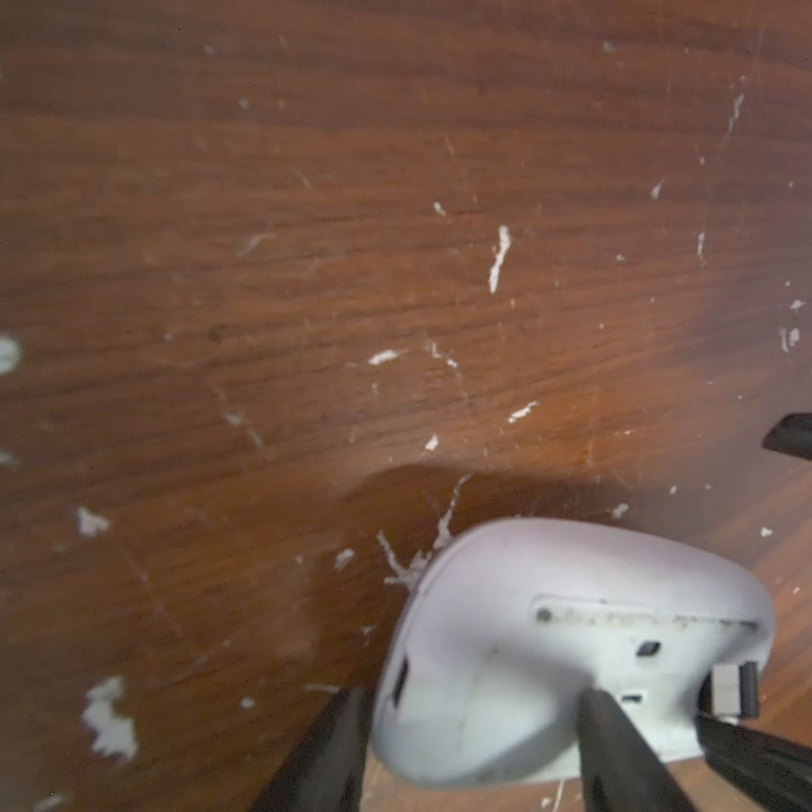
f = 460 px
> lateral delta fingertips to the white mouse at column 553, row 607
0.7 in to the right
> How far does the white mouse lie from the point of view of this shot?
3.6 in
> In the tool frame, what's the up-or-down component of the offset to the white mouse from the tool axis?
0.7 in up
